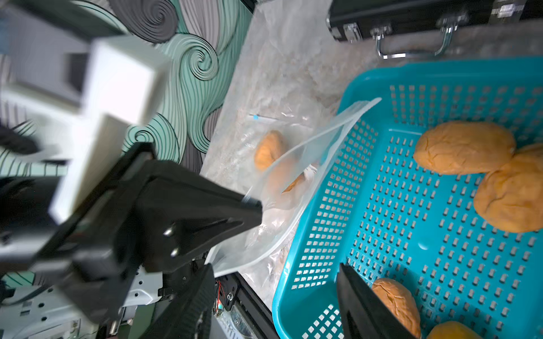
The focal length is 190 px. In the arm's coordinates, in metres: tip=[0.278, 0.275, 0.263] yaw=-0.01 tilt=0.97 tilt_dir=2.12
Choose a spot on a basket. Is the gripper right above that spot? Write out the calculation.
Basket: pixel (391, 219)
Spot straight below the gripper: (381, 249)
Offset right in the image ≈ 0.019 m
Offset up in the image ≈ 0.040 m
Image right, in the arm's axes = (cos(yaw), sin(yaw)) = (cos(-0.01), sin(-0.01)) = (1.000, -0.010)
Image up, in the arm's axes = (-sin(yaw), cos(yaw)) = (0.010, 1.000)
Move = offset right × image right + offset up × image up = 0.019 × (1.000, -0.010) + 0.040 × (0.010, 1.000) = (0.019, 0.040) m
Goal = tip + move = (0.278, 0.275) + (0.019, 0.040) = (0.297, 0.315) m
Distance to move = √(0.019² + 0.040²) = 0.044 m
Lined up (within 0.02 m)? 0.044 ≥ 0.02, so no
